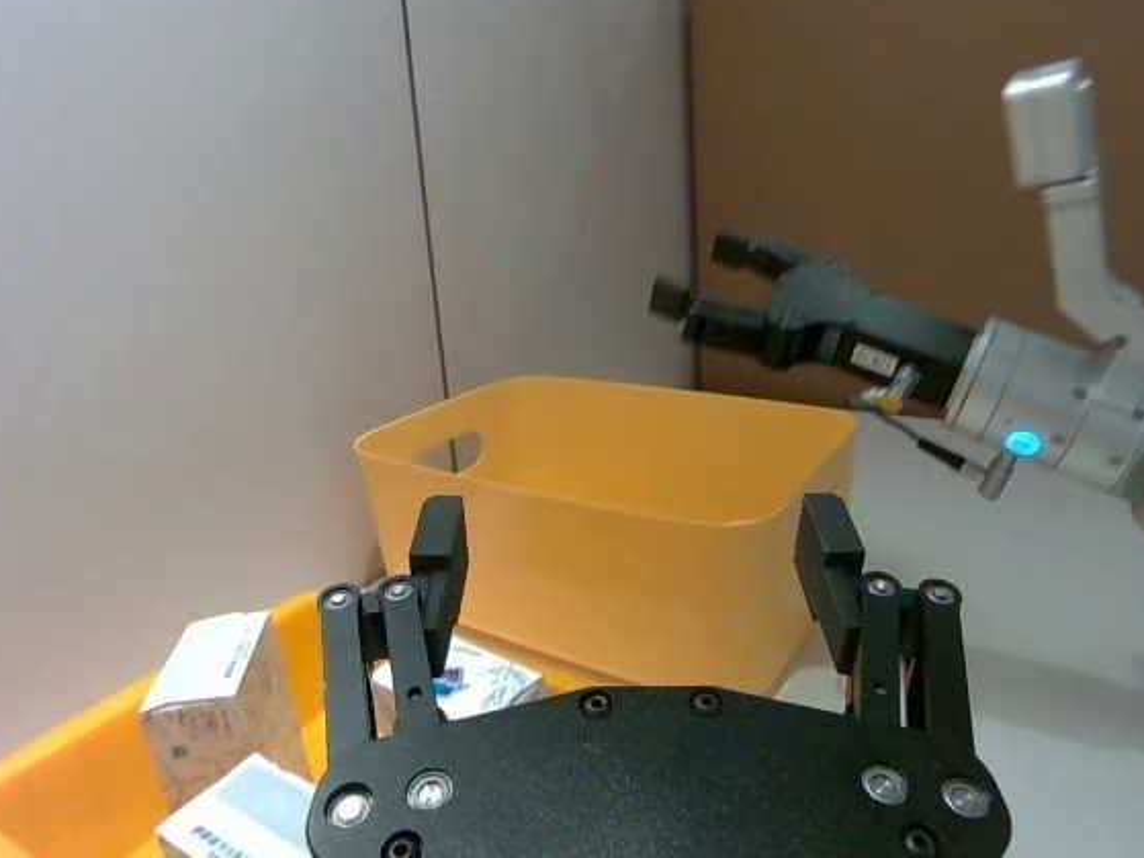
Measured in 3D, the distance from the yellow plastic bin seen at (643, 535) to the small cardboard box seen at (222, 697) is 8.0 inches.
